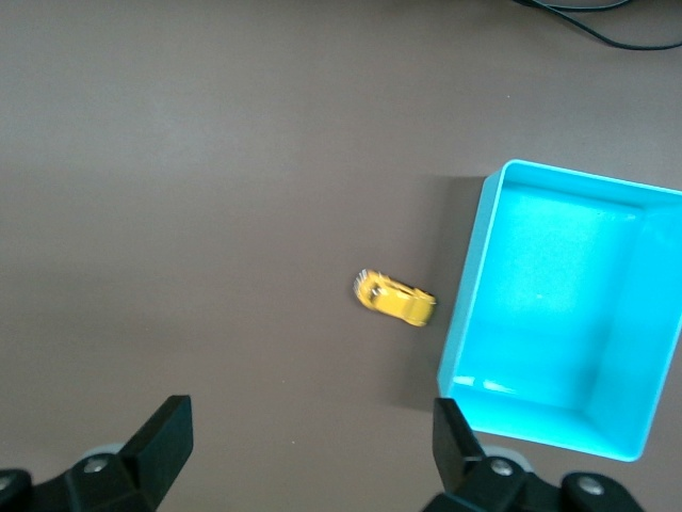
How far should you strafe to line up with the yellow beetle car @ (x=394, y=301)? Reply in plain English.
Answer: Something like 3.3 inches right.
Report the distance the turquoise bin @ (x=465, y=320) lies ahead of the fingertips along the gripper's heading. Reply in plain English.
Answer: Approximately 12.0 inches.
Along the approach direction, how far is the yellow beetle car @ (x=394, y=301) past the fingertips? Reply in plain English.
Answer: Still 15.4 inches.
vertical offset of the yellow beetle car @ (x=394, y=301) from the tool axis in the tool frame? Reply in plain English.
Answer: Shift 1.8 inches down.
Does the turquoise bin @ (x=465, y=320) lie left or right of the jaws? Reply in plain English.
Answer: From what I can see, right.
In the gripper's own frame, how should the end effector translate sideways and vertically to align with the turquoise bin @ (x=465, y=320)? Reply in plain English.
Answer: Shift 6.0 inches right and 1.9 inches down.
